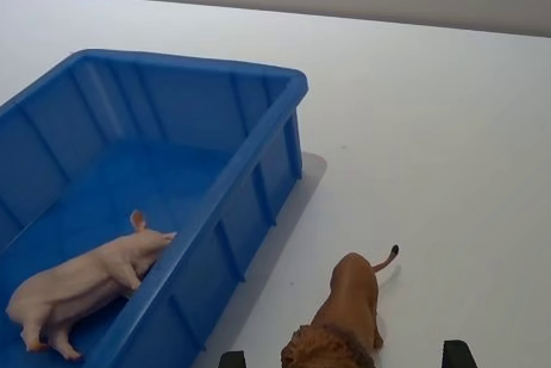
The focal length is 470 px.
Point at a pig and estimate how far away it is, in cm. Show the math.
Location: (80, 287)
Edge pixels: (26, 348), (141, 212)
Apparent span = √((141 − 26)² + (348 − 212)²) = 178 px
Real span ≈ 9.1 cm
Distance from the camera = focal length × real span / apparent span = 470 × 9.1 / 178 = 24.0 cm
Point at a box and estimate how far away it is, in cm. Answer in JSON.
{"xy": [238, 210], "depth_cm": 24.9}
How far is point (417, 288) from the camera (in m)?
0.263
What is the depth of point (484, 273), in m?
0.267
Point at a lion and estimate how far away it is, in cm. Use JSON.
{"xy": [338, 337], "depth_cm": 17.0}
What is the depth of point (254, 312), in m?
0.259
